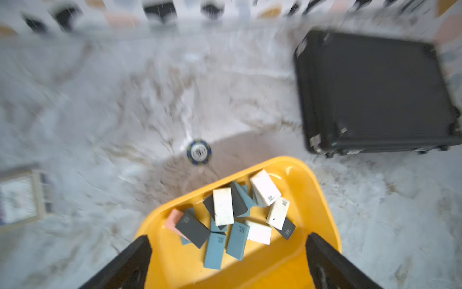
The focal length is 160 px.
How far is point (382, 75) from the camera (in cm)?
28.8
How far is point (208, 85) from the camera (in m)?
0.295
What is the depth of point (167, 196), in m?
0.249
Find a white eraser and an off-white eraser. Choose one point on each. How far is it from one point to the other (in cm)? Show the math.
White eraser: pixel (222, 194), depth ≈ 21.8 cm
Off-white eraser: pixel (267, 189), depth ≈ 23.2 cm
Gap in the image plane ≈ 6.4 cm
Depth gap = 23.2 - 21.8 = 1.4 cm
Total distance = sqrt(gap in the image plane^2 + depth gap^2) = sqrt(6.4^2 + 1.4^2) = 6.6 cm
